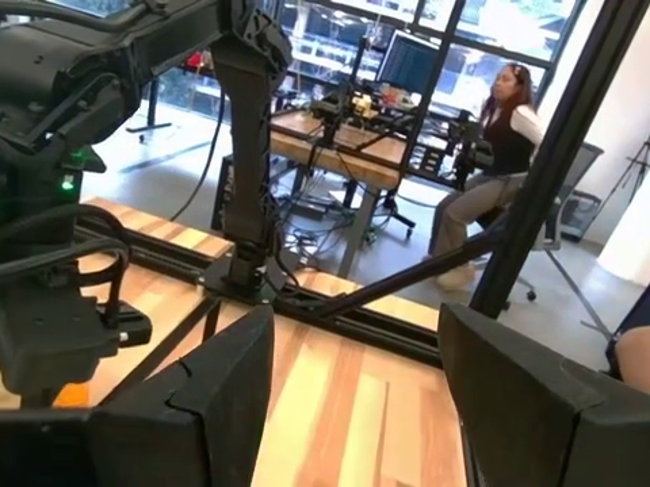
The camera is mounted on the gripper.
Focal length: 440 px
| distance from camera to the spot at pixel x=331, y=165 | 1886 millimetres |
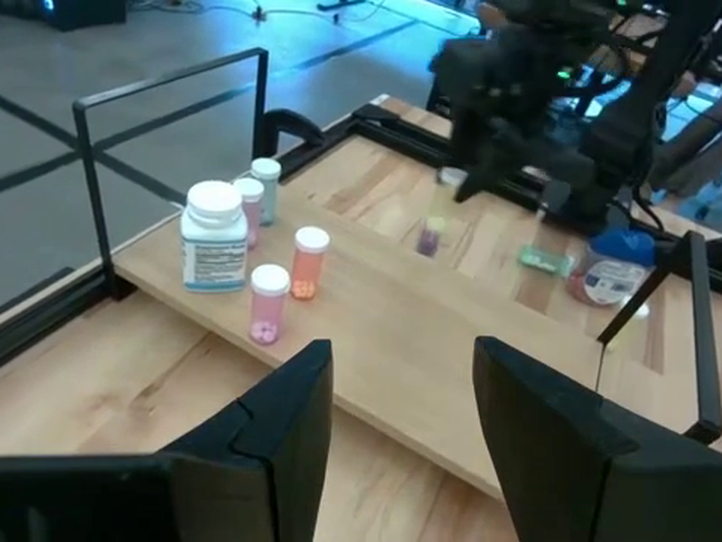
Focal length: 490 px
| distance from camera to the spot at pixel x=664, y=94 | 556 millimetres |
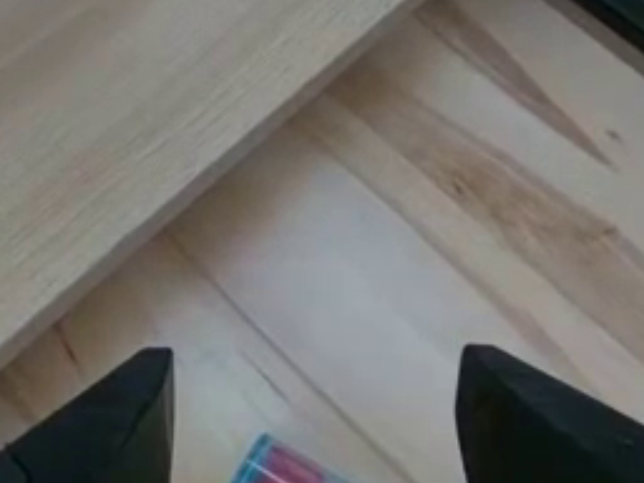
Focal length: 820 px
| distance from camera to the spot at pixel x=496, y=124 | 294 millimetres |
